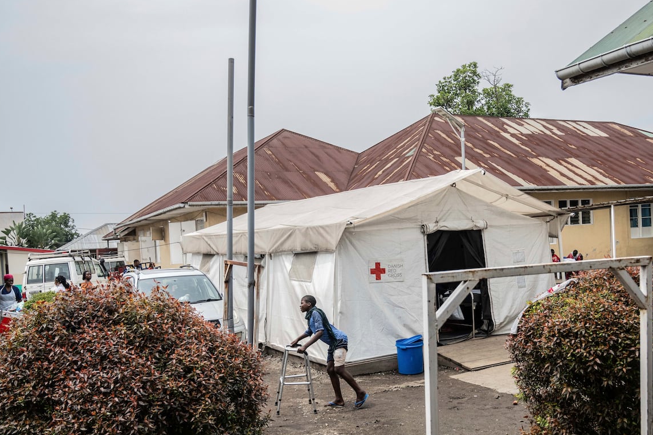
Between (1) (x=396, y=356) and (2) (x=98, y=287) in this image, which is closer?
(2) (x=98, y=287)

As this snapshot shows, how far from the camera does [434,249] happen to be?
14132 mm

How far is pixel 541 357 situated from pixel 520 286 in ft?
26.0

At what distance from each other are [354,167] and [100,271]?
425 inches

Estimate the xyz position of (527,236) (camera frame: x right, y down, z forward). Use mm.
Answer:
(4179, 381, 12807)

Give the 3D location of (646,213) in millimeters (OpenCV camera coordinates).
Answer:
(12528, -161, 23797)

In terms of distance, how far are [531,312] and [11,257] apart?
45781mm

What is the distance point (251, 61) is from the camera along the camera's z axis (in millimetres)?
10080

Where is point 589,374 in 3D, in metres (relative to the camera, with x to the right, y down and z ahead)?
(2.04, 1.22, 4.70)

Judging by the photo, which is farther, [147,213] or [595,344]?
[147,213]

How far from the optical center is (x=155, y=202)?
28.3 meters

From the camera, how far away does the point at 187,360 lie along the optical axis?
17.0 feet

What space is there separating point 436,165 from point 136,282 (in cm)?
1165

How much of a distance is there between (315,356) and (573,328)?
7.06m

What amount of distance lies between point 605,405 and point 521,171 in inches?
724

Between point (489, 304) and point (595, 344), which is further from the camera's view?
point (489, 304)

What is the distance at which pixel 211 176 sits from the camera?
82.2ft

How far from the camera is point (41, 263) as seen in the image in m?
21.1

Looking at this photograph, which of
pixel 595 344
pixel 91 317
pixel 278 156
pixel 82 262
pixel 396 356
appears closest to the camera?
pixel 595 344

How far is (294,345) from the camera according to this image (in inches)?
317

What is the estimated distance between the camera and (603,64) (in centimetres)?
625

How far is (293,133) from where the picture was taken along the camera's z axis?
94.2 feet

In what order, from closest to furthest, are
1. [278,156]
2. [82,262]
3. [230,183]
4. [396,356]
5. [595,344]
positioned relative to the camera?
[595,344] < [396,356] < [230,183] < [82,262] < [278,156]
